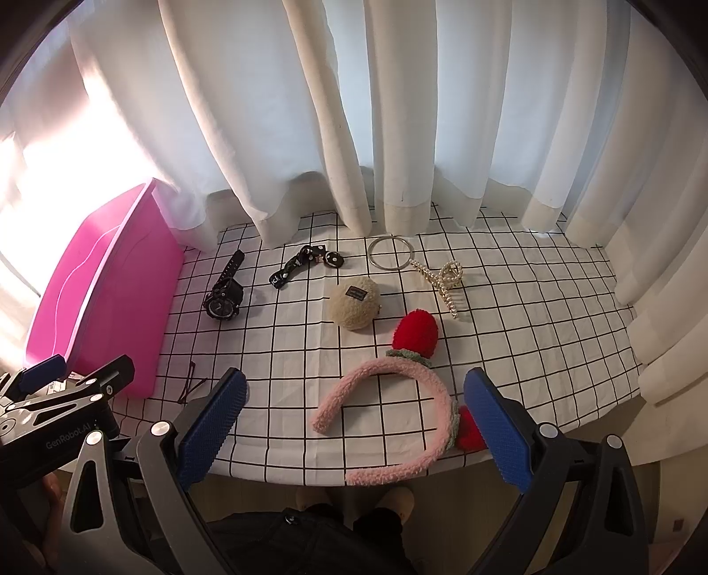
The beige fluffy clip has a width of 7 centimeters.
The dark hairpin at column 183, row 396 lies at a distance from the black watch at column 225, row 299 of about 16 centimeters.
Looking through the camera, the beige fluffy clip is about 34 centimeters away.
